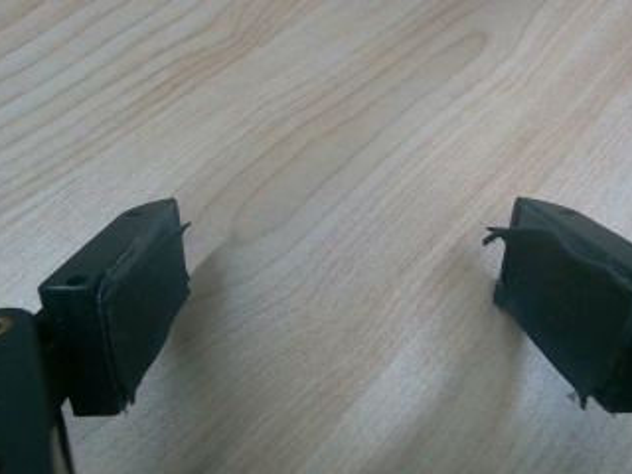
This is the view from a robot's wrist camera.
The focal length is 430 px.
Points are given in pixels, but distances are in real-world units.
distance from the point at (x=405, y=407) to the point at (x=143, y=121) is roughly 10.4 centimeters
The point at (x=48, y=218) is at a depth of 11.1 centimeters.
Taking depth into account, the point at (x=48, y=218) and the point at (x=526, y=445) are 12.7 centimeters apart.
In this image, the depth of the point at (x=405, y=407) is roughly 9.4 centimeters.
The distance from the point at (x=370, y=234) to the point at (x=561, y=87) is 7.9 centimeters.
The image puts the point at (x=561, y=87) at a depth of 13.1 centimeters.
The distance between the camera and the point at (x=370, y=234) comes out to 11.0 centimeters.
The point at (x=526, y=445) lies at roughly 9.1 centimeters from the camera.
